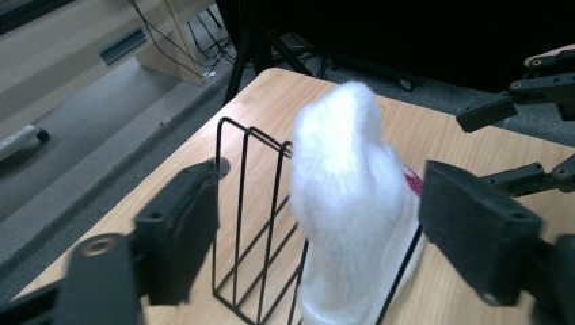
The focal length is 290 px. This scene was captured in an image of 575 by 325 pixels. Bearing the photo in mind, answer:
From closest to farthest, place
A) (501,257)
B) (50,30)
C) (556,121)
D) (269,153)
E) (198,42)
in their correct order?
(501,257) < (269,153) < (50,30) < (556,121) < (198,42)

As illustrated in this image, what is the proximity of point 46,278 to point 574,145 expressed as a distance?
147.8 centimetres

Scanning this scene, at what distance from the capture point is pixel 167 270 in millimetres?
67

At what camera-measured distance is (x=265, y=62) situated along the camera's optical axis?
4.855 ft

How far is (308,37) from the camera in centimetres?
149.9

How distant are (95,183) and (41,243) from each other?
0.288 meters

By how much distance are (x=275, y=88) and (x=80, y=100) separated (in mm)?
1682

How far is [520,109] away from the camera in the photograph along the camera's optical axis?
116.7cm

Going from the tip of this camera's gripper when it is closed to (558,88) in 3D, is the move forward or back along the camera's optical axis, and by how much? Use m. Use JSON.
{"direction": "forward", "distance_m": 0.090}

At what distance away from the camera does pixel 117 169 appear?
1307 millimetres

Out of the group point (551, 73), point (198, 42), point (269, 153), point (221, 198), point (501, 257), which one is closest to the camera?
point (501, 257)

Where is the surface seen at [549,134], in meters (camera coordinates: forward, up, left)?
(1.074, 0.101, -0.972)

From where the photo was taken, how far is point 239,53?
134.9 cm

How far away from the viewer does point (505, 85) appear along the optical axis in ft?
3.524

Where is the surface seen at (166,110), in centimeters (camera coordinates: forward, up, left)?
(152.0, 26.8, 62.5)

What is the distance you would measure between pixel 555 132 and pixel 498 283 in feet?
4.567

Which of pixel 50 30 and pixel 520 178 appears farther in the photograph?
pixel 50 30

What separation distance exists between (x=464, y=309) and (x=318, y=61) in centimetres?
151.1

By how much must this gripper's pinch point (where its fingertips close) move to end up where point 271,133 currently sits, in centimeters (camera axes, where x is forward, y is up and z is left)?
(34.3, 5.1, 3.3)

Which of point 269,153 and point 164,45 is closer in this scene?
point 269,153

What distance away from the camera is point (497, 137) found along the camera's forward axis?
1.270 feet

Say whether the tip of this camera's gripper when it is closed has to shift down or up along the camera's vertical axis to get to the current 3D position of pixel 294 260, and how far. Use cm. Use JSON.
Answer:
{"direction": "down", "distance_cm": 10.2}

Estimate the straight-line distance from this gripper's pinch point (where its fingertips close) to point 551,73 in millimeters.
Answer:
225

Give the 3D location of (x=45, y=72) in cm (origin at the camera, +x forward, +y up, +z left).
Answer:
(106.1, 32.7, 87.9)

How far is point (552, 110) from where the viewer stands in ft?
3.748

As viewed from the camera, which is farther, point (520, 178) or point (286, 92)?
point (286, 92)

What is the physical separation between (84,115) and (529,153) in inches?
74.65
